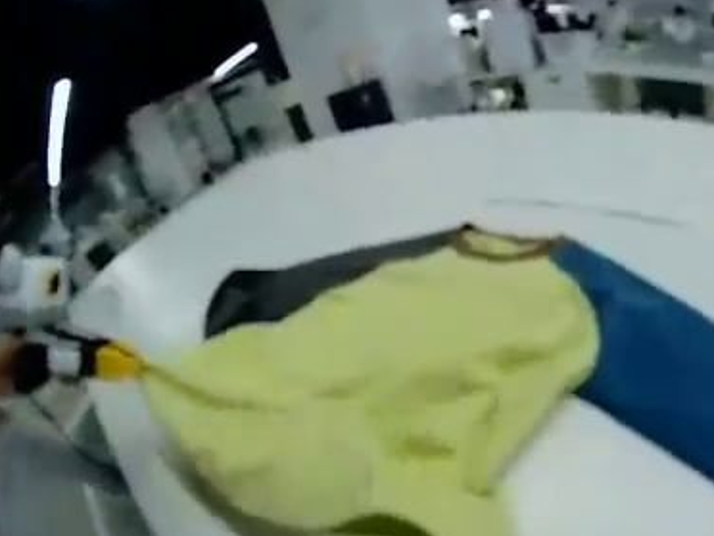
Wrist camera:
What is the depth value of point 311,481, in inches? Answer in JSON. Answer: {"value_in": 9.4}
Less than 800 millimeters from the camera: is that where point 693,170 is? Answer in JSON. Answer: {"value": true}
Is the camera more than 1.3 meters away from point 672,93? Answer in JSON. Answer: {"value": true}
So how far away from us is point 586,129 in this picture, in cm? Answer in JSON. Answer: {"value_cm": 76.8}
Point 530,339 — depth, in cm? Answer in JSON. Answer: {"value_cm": 28.5}
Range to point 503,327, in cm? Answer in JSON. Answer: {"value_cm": 31.3}
